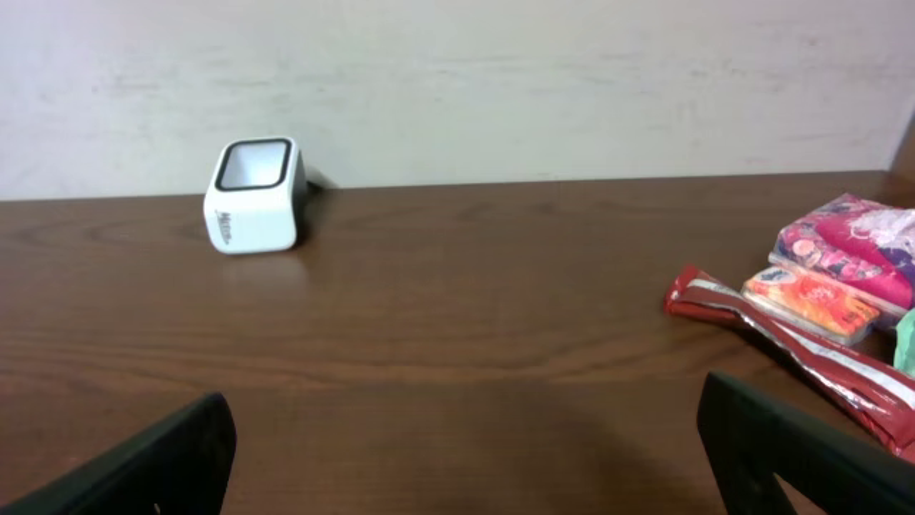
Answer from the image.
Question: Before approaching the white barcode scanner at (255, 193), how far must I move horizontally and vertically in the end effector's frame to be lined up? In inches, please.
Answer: 7.8in left; 2.5in down.

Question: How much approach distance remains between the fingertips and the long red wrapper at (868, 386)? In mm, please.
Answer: Approximately 148mm.

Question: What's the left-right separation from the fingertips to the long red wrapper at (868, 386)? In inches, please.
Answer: 9.7in right.

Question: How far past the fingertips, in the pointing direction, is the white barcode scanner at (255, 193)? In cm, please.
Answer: Approximately 36.9cm.

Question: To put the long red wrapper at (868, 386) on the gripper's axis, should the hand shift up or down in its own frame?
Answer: Down.

